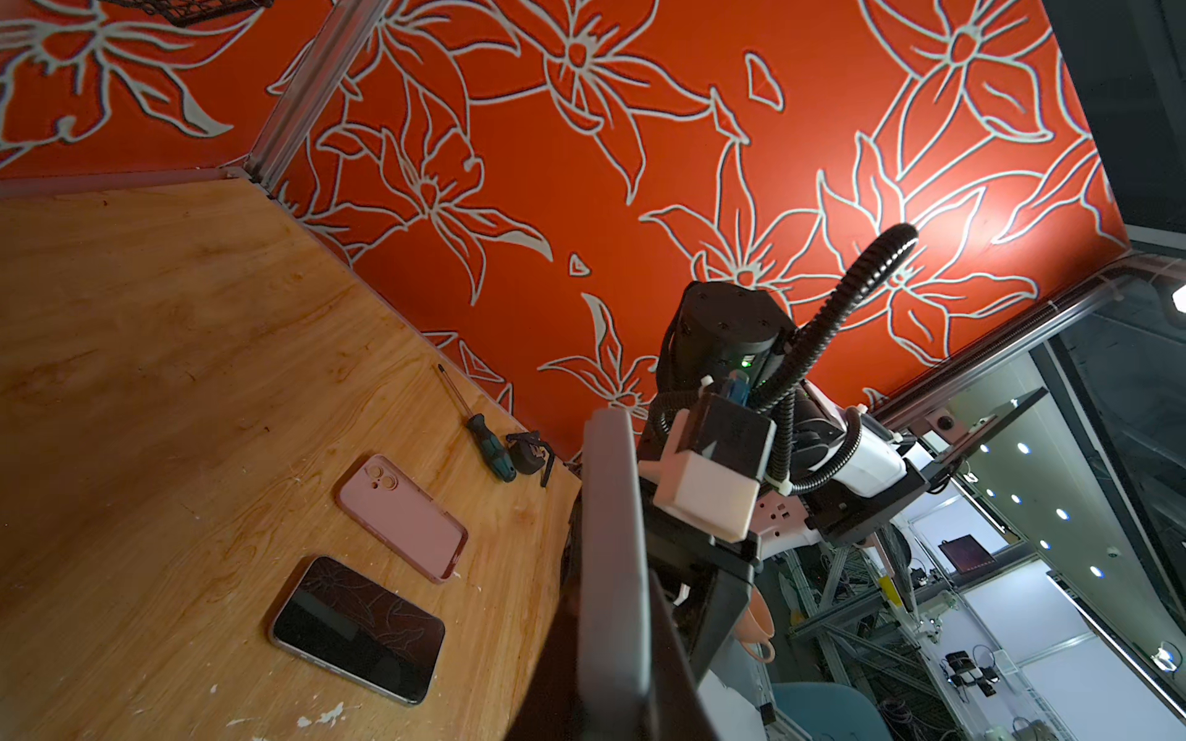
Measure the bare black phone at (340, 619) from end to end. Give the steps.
True size ≈ 14.6 cm
Edges: (289, 594), (434, 667)
Apparent size = √((434 − 289)² + (667 − 594)²) = 162 px
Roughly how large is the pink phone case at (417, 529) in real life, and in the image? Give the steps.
True size ≈ 14.9 cm
Edges: (354, 474), (455, 563)
Apparent size = √((455 − 354)² + (563 − 474)²) = 135 px
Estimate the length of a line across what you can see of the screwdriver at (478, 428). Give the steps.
True size ≈ 20.5 cm
Edges: (440, 364), (510, 481)
Apparent size = √((510 − 440)² + (481 − 364)²) = 136 px
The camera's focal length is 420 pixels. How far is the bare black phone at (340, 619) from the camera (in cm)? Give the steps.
Depth = focal length × true size / apparent size = 420 × 14.6 / 162 = 37.9 cm
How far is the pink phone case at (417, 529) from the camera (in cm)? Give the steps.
Depth = focal length × true size / apparent size = 420 × 14.9 / 135 = 46.4 cm
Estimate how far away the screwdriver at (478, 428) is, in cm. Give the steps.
Depth = focal length × true size / apparent size = 420 × 20.5 / 136 = 63.3 cm
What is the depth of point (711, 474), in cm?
15.4
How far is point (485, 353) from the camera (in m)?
0.785
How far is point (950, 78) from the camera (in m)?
0.575
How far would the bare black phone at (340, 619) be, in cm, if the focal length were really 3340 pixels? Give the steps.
Depth = focal length × true size / apparent size = 3340 × 14.6 / 162 = 301.0 cm
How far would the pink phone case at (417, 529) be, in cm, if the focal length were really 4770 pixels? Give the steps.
Depth = focal length × true size / apparent size = 4770 × 14.9 / 135 = 526.5 cm
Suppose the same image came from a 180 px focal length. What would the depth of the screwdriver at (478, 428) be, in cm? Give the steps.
Depth = focal length × true size / apparent size = 180 × 20.5 / 136 = 27.1 cm
